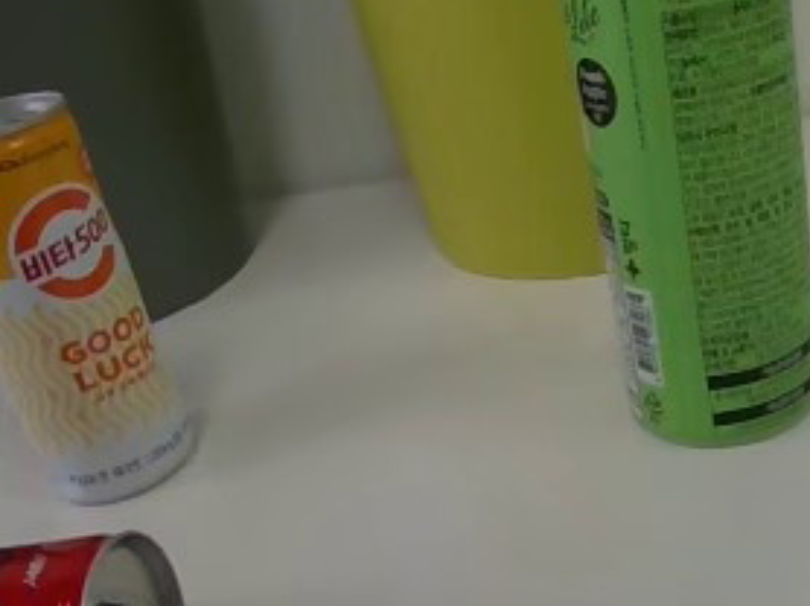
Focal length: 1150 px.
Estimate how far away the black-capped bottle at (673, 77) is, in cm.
31.4
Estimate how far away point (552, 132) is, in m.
0.463
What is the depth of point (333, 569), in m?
0.342
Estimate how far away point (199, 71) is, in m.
0.544
